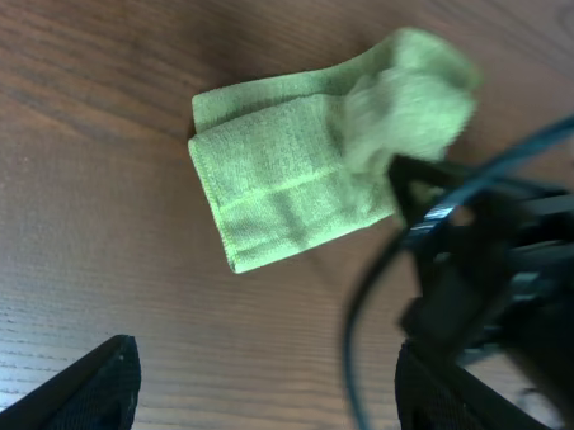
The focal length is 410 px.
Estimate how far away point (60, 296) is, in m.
0.251
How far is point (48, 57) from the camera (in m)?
0.256
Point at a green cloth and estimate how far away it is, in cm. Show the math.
Pixel: (304, 132)
Opposite edges: (318, 70), (372, 222)
Size in pixels = √((372 - 318)² + (222 - 70)²) = 161 px
Actual size ≈ 12.9 cm
Distance from the camera = focal length × actual size / size in pixels = 410 × 12.9 / 161 = 32.9 cm
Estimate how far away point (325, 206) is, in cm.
31.5
